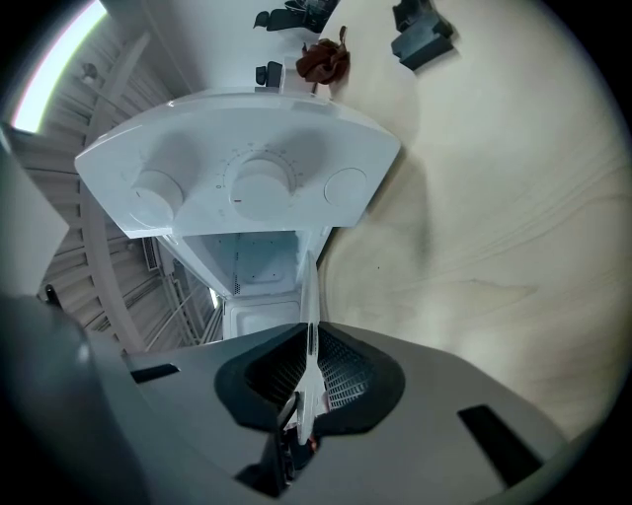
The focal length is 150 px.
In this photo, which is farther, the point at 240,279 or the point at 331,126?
the point at 240,279

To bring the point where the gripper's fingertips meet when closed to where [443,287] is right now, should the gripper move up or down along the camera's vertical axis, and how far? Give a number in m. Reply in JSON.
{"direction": "up", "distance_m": 0.030}

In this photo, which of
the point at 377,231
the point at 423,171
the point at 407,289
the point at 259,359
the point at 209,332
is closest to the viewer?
the point at 259,359

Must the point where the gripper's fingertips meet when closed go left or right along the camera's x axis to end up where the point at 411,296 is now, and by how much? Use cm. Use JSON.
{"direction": "right", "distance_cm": 8.1}

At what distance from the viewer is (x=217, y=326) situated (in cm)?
338.7

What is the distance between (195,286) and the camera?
2.78 metres

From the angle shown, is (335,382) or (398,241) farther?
(398,241)

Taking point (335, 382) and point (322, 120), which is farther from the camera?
point (335, 382)

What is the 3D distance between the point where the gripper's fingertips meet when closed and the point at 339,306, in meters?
0.14

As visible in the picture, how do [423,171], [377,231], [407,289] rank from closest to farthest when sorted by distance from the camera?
[423,171], [407,289], [377,231]

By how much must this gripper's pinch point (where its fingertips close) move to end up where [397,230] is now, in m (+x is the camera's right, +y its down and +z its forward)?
(0.073, -0.069, 0.004)

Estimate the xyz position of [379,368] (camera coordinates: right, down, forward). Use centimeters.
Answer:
(2.8, 5.1, 5.2)

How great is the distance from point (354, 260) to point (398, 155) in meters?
0.12

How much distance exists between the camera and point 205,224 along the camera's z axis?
0.387 ft

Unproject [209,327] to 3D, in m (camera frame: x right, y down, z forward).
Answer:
(-2.499, 1.854, 2.891)

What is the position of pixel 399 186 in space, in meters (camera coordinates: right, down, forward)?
(0.066, -0.050, 0.102)

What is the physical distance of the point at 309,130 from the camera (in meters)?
0.06

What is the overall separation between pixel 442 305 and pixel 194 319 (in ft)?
13.29

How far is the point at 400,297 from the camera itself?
11.0cm

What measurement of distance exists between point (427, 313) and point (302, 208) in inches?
4.66

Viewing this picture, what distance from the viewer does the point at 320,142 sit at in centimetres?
7.0

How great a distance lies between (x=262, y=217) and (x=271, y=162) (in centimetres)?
3.2

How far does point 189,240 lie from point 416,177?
0.26 metres

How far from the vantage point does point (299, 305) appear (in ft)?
1.37

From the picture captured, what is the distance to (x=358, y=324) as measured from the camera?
0.17 m

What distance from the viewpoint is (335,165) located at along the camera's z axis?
0.270 ft

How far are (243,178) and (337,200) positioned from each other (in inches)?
2.60
